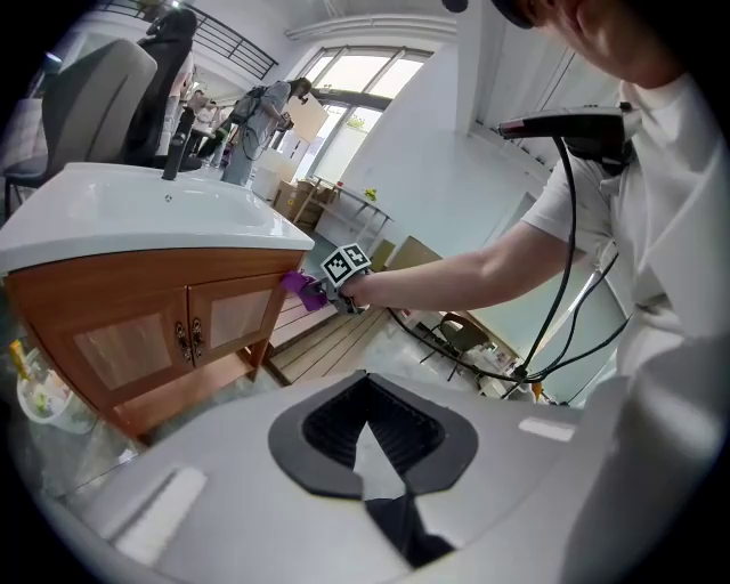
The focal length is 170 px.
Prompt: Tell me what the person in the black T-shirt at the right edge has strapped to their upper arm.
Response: The T-shirt is white; a black device with cables.

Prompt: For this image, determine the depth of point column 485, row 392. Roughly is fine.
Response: I'd say 1.9 m.

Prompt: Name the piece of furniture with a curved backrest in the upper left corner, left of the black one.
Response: A grey chair.

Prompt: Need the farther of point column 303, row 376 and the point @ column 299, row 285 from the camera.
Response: It would be point column 303, row 376.

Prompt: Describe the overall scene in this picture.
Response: A person in a white T-shirt reaches out beside a white-topped sink set on a brown wooden cabinet, in a bright, high-ceilinged room. Other people, chairs and cardboard boxes are in the background near tall windows. The dark jaws of a gripper are in the foreground.

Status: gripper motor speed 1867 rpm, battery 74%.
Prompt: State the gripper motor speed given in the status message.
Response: 1867 rpm

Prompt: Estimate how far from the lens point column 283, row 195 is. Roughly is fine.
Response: Its depth is about 2.2 m.

